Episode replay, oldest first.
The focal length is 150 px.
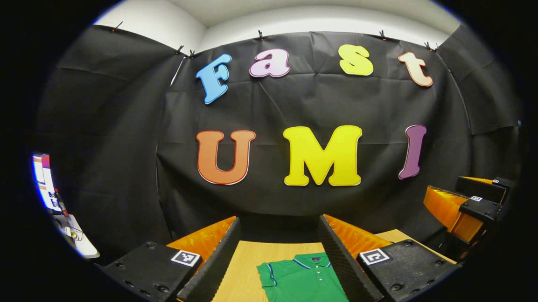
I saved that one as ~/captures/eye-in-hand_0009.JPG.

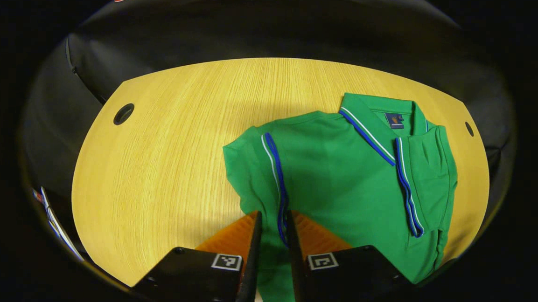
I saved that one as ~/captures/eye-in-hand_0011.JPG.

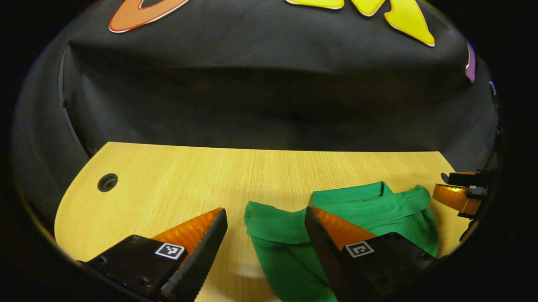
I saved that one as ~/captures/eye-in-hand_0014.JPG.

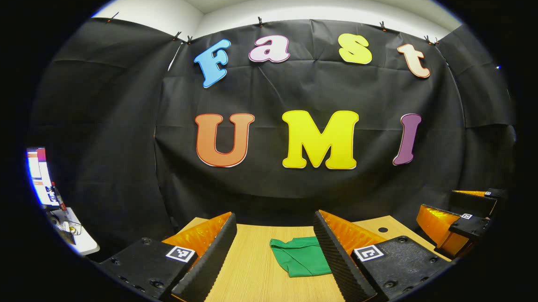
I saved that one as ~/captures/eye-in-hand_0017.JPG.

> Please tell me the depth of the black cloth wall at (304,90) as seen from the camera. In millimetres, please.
roughly 554 mm
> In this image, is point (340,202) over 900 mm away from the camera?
no
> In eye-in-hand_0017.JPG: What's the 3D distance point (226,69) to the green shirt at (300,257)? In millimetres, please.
roughly 947 mm
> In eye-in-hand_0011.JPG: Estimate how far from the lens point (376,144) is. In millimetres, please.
roughly 154 mm
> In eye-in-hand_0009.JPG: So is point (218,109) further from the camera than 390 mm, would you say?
yes
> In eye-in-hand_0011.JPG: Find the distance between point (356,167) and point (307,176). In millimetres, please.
roughly 60 mm
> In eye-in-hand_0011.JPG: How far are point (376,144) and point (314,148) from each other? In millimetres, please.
roughly 84 mm
